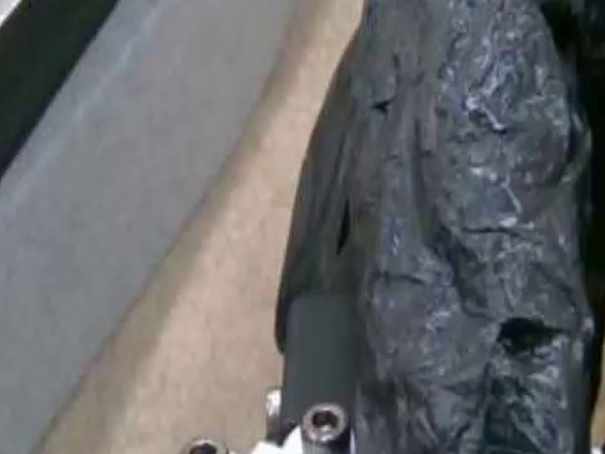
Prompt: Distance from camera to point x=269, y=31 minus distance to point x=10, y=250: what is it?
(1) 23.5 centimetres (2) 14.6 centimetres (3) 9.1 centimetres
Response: (1) 23.5 centimetres

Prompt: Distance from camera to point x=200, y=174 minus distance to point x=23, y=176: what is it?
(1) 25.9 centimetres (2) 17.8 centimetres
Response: (2) 17.8 centimetres

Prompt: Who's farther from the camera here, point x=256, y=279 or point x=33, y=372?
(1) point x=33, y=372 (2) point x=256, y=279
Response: (2) point x=256, y=279

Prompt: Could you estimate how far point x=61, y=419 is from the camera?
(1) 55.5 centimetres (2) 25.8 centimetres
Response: (1) 55.5 centimetres

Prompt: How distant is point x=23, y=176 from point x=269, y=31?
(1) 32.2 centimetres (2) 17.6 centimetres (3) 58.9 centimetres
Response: (1) 32.2 centimetres

